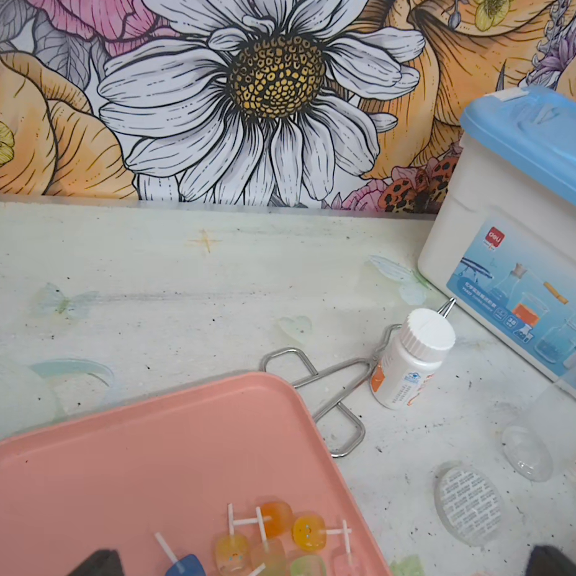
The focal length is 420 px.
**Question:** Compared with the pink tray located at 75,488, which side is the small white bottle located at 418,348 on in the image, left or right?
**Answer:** Right.

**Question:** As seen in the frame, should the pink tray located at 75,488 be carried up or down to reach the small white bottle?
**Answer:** Up.

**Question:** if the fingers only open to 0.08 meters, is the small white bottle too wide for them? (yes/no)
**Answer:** No.

